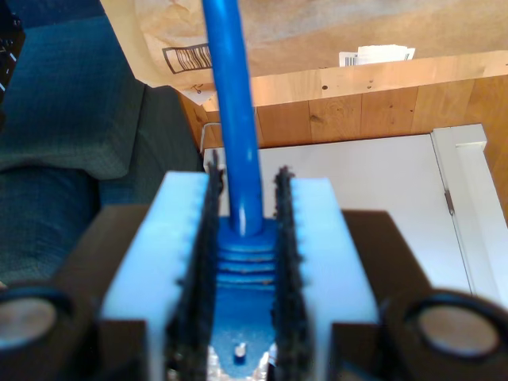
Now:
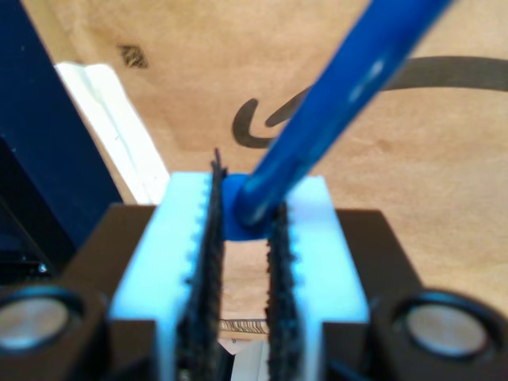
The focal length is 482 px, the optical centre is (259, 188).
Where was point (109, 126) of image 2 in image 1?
out of view
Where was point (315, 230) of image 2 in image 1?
moved
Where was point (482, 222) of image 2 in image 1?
out of view
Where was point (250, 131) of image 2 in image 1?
out of view
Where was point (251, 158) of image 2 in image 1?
out of view
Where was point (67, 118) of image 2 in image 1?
out of view
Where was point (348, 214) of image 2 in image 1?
on the gripper
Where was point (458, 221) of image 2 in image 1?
out of view
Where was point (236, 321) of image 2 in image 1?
[197, 48]
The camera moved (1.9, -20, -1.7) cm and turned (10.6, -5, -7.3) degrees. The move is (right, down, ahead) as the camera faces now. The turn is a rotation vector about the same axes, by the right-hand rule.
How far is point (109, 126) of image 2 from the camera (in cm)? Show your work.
Same point in image 1: out of view, so can't triangulate
Depth ≈ 41.4 cm
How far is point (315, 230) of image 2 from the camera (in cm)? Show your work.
Same point in image 1: it moved, so can't triangulate
Depth ≈ 8.5 cm
